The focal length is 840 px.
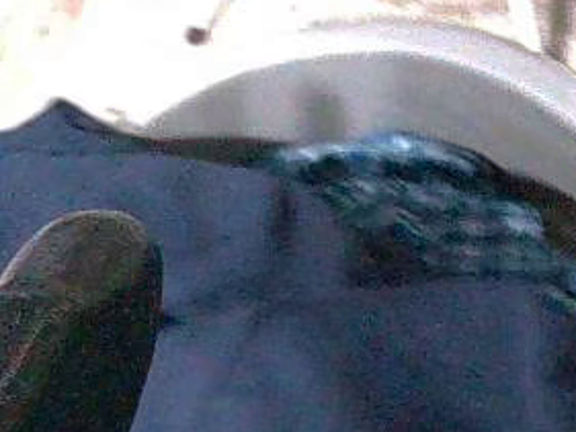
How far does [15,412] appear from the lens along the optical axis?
0.066 m

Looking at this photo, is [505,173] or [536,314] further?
[505,173]

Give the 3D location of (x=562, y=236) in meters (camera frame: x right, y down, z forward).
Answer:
(0.100, 0.008, 0.294)

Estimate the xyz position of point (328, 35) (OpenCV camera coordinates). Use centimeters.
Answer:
(1.6, -6.8, 31.5)

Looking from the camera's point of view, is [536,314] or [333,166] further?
[333,166]

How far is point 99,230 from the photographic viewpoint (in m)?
0.096

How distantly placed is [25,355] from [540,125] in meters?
0.238

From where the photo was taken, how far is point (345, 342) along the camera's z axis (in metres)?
0.197

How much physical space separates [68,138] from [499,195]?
0.169 meters

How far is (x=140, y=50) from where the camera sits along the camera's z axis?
1301mm

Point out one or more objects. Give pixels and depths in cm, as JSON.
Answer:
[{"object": "blue plaid cloth", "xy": [421, 197], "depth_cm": 31.5}]

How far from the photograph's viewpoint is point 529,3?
919 mm

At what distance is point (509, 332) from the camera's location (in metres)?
0.185

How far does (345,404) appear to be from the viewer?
0.189 m

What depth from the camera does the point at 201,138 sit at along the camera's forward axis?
36.9 centimetres

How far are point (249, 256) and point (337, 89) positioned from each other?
10.0cm

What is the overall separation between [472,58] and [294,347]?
130 mm

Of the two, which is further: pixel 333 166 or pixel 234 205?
pixel 333 166
